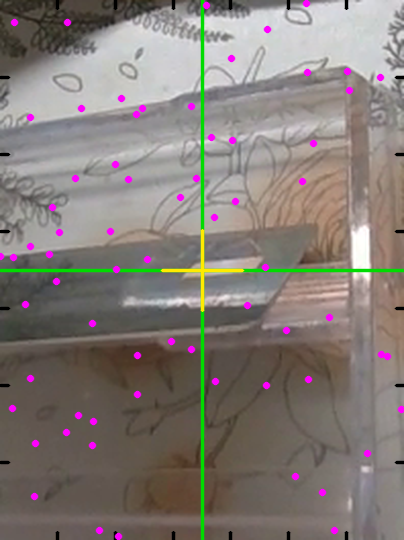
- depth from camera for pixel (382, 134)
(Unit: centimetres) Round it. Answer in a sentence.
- I'd say 14 cm.
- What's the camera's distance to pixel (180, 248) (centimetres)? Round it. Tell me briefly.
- Maybe 15 cm.
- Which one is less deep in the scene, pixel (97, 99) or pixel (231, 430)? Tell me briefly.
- Pixel (231, 430).
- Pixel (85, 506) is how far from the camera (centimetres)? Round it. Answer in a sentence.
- I'd estimate 15 cm.
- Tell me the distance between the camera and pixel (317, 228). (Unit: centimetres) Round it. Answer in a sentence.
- Pixel (317, 228) sits about 14 cm away.
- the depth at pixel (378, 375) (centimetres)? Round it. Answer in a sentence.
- It's 13 cm away.
